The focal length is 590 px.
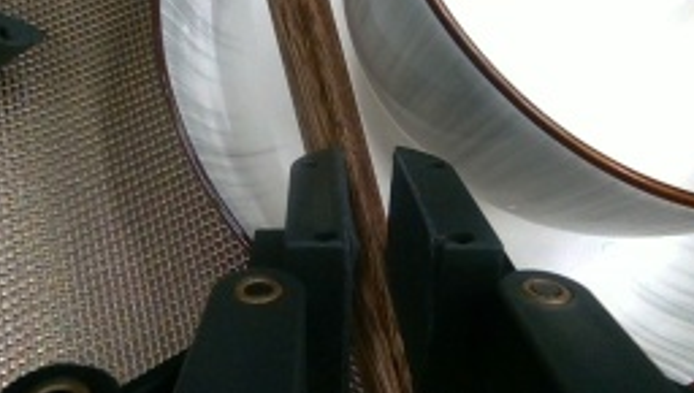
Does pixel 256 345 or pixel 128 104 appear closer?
pixel 256 345

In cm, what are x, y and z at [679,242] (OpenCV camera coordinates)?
(9.1, 1.2, 16.8)

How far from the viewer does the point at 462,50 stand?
91mm

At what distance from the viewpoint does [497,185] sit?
0.335 feet

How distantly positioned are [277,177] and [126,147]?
4.2cm

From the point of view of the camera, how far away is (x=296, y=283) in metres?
0.072

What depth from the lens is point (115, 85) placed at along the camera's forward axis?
0.147 m

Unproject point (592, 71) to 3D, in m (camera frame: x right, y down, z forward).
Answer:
(0.055, -0.028, 0.135)

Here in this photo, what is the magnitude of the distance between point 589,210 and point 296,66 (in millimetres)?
60

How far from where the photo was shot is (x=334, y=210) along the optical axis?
8.4cm

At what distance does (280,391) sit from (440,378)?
1.26 inches

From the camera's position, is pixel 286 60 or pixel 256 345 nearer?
pixel 256 345

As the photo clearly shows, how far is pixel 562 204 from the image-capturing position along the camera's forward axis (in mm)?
106

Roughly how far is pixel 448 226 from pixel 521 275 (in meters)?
0.011

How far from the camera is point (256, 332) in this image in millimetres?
64

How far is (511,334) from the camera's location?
2.69 inches

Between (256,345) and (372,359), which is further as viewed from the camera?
(372,359)

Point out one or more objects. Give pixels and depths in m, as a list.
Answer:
- white bowl [603, 23]: 0.138 m
- brown wooden chopstick [310, 79]: 0.114 m
